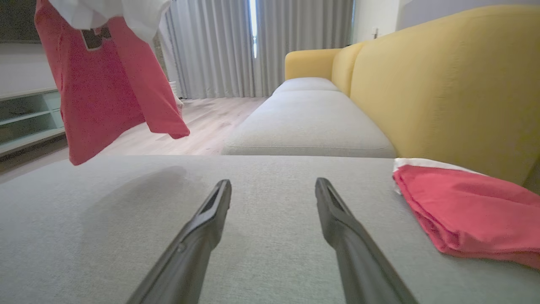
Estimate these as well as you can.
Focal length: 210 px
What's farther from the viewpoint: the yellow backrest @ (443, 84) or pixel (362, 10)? pixel (362, 10)
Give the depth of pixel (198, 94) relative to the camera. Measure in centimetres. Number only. 386.5
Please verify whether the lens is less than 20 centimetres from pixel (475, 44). No.
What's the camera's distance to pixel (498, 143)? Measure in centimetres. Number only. 48.3
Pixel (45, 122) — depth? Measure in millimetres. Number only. 1664
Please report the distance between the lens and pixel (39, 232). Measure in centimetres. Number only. 27.2
